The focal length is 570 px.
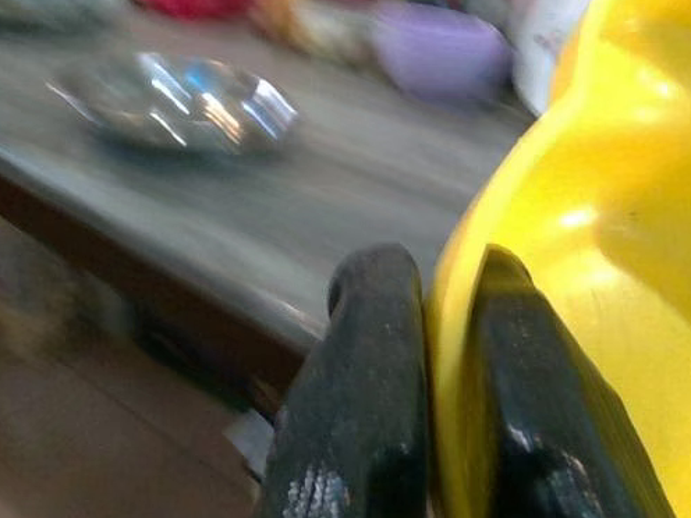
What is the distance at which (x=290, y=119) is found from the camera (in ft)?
1.481

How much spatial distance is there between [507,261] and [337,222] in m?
0.294

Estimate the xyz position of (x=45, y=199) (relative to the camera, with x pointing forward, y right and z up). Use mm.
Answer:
(361, -187, 37)

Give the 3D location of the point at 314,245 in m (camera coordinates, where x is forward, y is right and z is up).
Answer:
(0.340, -0.018, 0.008)

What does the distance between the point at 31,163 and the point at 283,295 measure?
0.197 m

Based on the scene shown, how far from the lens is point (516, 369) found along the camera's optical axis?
0.198ft

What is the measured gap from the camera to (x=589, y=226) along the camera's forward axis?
0.442ft

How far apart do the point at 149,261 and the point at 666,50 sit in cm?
26.6

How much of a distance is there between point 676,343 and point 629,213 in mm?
34

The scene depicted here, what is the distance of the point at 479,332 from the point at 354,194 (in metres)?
0.349

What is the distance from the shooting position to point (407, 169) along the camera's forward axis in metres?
0.477

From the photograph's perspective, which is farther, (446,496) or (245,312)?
(245,312)

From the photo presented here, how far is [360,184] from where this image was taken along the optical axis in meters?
0.428

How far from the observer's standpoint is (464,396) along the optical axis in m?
0.067

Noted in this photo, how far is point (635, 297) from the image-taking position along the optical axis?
0.441 feet

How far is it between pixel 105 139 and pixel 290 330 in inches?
9.12

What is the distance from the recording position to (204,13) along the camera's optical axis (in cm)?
83.2

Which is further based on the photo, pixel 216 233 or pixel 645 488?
pixel 216 233

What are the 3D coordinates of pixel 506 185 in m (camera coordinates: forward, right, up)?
(0.077, 0.022, 0.010)

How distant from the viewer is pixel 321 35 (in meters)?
0.747

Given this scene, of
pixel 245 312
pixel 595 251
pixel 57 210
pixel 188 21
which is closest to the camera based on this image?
pixel 595 251

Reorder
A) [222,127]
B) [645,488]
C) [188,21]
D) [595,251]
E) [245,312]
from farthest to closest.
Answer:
[188,21]
[222,127]
[245,312]
[595,251]
[645,488]

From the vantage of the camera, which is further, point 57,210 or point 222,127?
point 222,127
